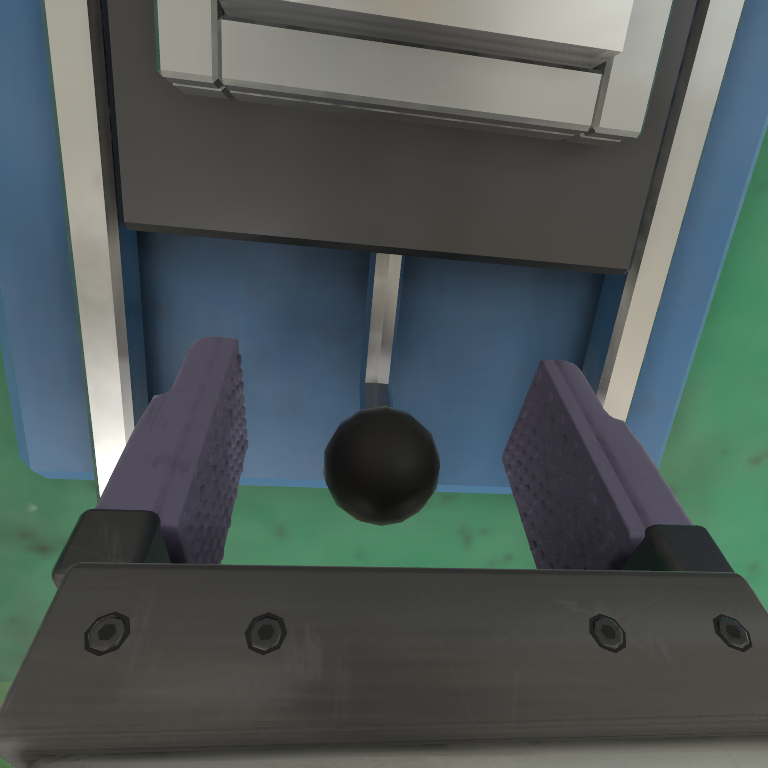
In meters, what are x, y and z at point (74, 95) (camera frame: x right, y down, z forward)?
(-0.074, -0.069, 0.115)

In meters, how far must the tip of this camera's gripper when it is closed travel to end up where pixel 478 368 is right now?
0.05

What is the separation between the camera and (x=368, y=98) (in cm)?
10.2

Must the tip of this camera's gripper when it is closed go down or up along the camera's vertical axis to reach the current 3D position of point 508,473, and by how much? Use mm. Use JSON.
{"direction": "down", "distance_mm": 20}

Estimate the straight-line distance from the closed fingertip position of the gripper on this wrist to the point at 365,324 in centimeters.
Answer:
2.7

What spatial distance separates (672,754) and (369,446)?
7.1cm

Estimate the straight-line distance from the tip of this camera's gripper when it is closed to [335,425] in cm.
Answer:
4.1

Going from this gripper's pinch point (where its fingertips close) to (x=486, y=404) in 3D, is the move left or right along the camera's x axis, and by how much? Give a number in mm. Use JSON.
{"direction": "right", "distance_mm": 36}

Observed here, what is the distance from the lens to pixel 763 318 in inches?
8.35

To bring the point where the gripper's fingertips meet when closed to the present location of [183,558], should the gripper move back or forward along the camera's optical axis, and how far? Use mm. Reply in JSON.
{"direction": "back", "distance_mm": 50}

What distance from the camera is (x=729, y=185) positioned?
152 millimetres

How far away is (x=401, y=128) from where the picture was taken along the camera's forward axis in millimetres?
120

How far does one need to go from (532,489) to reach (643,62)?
0.10 meters

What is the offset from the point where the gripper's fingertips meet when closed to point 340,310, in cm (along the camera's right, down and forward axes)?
(-1.4, -2.9, 2.2)

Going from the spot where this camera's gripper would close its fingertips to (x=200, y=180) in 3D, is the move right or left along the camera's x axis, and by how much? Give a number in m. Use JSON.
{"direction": "left", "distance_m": 0.046}

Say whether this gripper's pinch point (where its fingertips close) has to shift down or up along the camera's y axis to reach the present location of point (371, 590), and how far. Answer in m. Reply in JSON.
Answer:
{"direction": "down", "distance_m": 0.021}

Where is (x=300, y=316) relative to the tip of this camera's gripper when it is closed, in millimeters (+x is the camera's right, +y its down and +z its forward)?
(-27, -27, 22)

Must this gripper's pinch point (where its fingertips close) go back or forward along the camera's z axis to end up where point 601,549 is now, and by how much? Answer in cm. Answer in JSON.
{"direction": "back", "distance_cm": 4.0}

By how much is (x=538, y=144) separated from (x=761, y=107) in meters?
0.08

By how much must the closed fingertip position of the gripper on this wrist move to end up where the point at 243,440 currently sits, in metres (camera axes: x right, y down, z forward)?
(-0.037, 0.009, -0.004)
